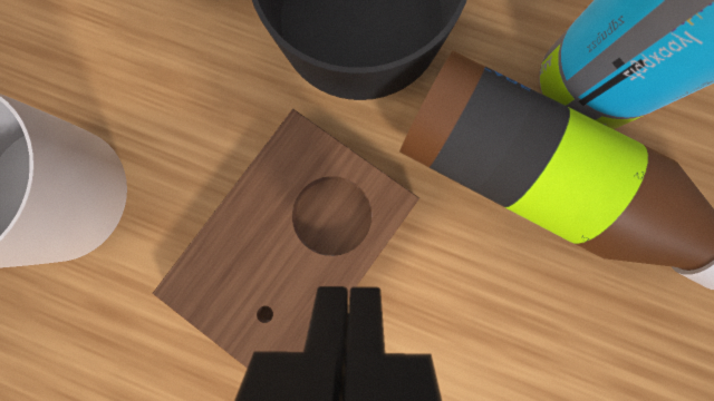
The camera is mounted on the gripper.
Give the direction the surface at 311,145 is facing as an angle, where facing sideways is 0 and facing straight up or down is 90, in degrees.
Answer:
about 90°
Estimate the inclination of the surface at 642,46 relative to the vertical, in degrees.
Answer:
about 0°
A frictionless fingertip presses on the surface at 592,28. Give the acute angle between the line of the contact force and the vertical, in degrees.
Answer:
about 90°
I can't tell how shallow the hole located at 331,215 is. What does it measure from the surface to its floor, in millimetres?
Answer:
about 10 mm
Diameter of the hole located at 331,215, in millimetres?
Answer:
about 37 mm
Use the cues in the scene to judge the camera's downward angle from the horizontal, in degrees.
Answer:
about 84°
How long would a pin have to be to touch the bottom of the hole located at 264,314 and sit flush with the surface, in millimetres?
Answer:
about 8 mm
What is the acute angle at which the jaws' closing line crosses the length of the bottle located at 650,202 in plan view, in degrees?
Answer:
about 28°
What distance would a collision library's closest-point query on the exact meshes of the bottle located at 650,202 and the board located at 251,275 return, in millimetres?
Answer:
about 12 mm
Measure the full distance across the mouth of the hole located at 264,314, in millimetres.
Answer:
about 8 mm
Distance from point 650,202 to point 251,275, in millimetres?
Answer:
about 164 mm
